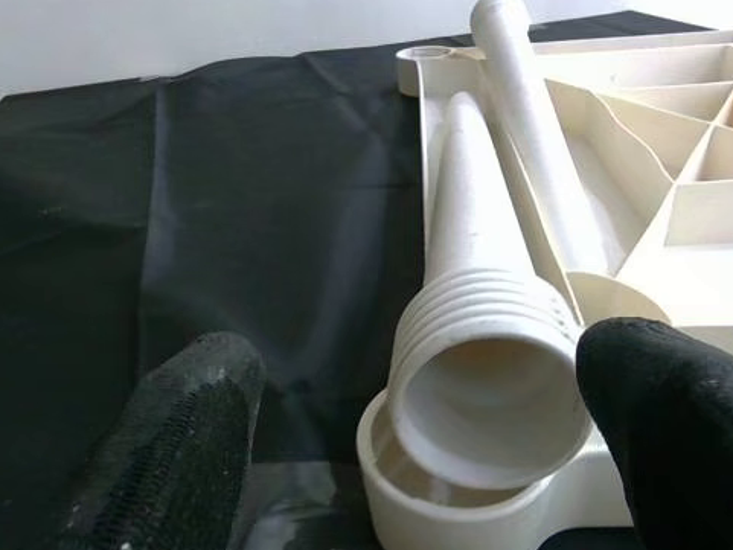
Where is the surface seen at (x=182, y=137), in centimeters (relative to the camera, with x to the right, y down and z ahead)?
(-14.3, -10.6, 48.6)

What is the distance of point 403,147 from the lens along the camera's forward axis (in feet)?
1.46

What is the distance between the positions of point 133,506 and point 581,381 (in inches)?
2.83

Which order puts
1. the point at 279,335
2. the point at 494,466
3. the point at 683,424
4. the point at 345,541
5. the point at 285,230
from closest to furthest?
the point at 683,424
the point at 494,466
the point at 345,541
the point at 279,335
the point at 285,230

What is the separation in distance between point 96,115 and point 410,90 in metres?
0.27

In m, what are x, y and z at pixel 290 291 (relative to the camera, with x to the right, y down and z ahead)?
(-0.038, 0.008, 0.311)

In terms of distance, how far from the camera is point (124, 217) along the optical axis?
39.1 cm

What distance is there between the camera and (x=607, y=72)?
444 mm

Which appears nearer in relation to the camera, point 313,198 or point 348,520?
point 348,520

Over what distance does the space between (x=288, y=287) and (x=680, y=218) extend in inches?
7.50

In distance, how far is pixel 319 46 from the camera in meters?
0.67

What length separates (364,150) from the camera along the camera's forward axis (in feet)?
1.45

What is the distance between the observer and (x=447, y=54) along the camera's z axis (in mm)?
504

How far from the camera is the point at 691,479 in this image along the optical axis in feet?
0.23

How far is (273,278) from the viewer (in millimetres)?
324

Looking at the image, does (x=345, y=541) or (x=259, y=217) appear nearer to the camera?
(x=345, y=541)

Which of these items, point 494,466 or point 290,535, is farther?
point 290,535

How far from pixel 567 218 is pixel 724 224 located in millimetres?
81

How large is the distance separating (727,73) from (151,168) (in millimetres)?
422

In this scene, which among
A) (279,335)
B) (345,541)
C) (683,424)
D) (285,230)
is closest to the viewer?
(683,424)

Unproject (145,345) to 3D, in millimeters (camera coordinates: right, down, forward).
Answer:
(-101, 32, 286)

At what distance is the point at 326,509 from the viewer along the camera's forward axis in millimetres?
196

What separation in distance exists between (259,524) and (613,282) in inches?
5.35
